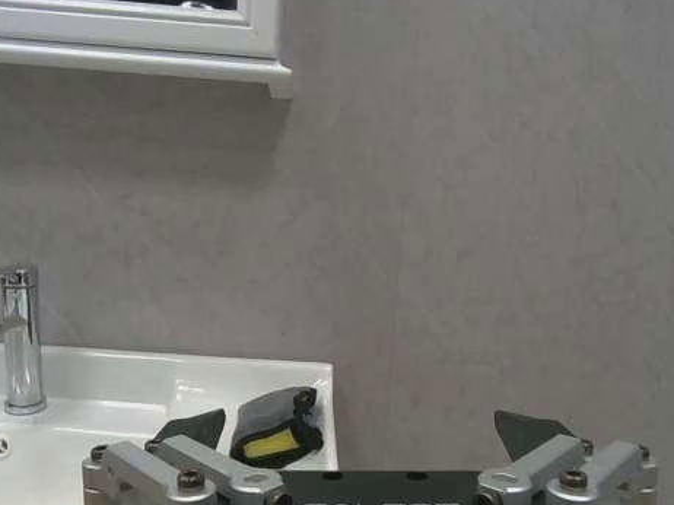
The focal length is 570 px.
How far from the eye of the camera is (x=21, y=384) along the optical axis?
710 millimetres

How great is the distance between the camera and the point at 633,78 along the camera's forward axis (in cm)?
80.3

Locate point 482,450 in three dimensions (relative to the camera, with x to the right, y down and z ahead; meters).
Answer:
(0.217, 0.296, 0.834)

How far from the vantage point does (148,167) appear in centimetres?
77.8

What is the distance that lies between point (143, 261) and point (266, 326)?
0.19 m

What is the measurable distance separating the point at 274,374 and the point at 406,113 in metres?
0.40

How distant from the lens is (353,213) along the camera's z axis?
79.8 cm

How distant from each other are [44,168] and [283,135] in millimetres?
325

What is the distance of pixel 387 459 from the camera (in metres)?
0.83

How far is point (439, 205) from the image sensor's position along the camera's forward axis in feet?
2.64

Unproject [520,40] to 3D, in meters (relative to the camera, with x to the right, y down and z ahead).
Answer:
(0.248, -0.287, 0.793)

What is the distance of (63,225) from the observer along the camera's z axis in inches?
30.64

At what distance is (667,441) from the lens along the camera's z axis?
84.5 centimetres

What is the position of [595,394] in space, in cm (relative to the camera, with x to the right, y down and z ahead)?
(38.5, 21.2, 83.5)

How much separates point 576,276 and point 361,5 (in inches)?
18.95

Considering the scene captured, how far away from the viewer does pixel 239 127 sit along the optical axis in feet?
2.56

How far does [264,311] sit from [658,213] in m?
0.58

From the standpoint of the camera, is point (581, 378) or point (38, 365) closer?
point (38, 365)

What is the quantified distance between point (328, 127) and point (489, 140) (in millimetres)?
222
